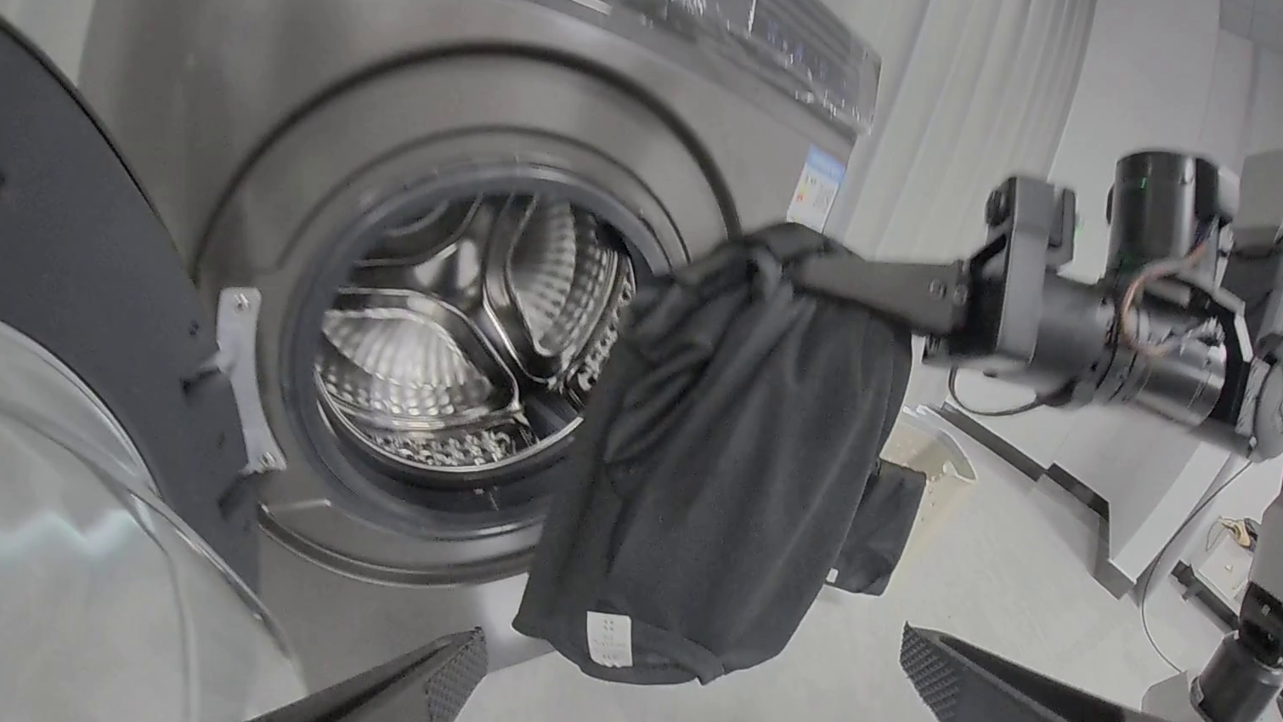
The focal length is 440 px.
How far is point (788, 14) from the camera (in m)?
0.27
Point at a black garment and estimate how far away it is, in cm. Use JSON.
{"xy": [744, 402], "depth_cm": 18.0}
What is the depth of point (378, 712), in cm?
5.6
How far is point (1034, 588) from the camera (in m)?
1.11
